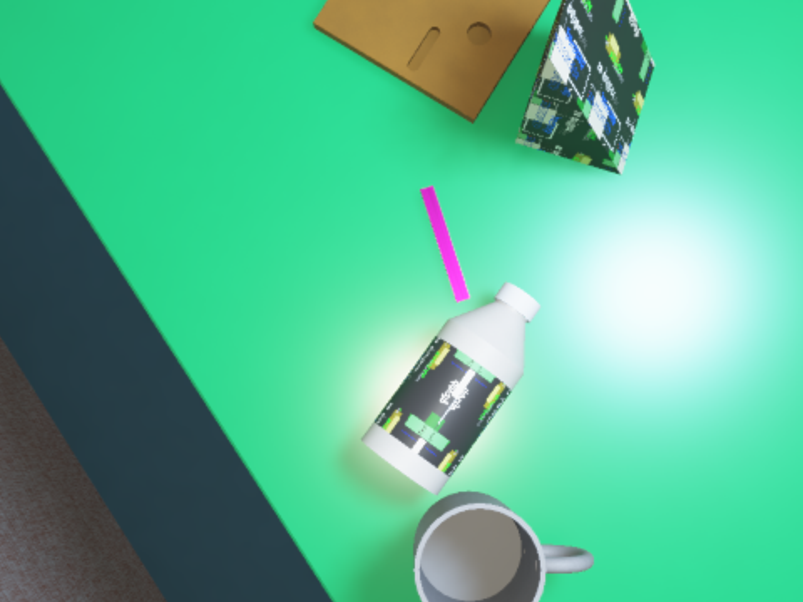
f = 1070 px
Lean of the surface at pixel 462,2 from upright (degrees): 90
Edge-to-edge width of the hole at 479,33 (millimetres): 18
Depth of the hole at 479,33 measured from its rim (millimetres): 8
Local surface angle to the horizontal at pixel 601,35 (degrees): 66
